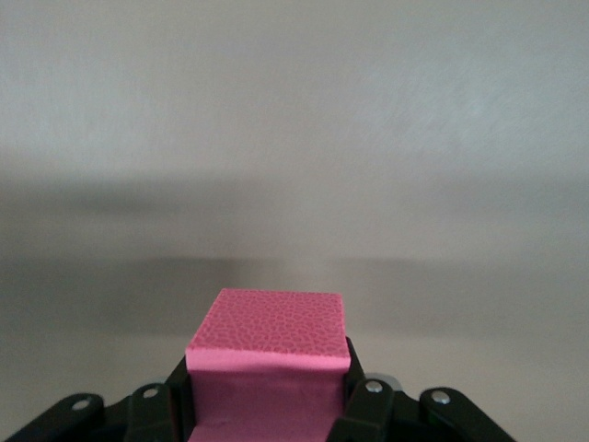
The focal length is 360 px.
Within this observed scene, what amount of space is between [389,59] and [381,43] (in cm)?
1.3

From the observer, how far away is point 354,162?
10.82 inches

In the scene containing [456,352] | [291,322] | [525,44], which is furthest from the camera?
[456,352]

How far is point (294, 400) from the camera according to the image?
0.402 ft

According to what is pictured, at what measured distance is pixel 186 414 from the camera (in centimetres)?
12.2

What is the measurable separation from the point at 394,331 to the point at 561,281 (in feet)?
0.470

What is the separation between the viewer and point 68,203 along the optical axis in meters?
0.287

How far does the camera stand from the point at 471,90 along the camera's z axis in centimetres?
26.3

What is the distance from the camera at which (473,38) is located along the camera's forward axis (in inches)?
10.09

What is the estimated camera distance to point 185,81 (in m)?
0.266

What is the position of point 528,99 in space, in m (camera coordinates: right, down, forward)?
(0.174, -0.092, 0.264)

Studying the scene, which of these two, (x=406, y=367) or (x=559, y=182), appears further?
(x=406, y=367)

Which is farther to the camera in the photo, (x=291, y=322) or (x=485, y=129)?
(x=485, y=129)

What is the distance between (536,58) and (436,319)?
0.213m

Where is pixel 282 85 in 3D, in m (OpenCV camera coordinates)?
(-0.011, -0.102, 0.265)

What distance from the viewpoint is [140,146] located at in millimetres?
276

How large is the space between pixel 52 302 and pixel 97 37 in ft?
0.720

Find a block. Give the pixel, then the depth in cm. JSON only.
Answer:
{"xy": [266, 358], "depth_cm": 12.1}
